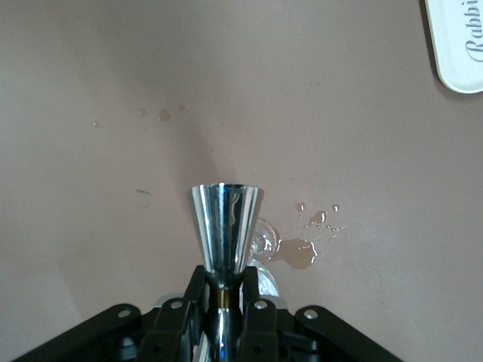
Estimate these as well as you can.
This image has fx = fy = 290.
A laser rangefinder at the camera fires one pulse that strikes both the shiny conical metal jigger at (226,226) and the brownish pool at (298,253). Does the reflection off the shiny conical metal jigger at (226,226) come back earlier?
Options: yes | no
yes
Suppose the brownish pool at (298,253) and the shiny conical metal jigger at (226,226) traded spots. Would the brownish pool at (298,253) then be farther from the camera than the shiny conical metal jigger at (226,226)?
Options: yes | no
no
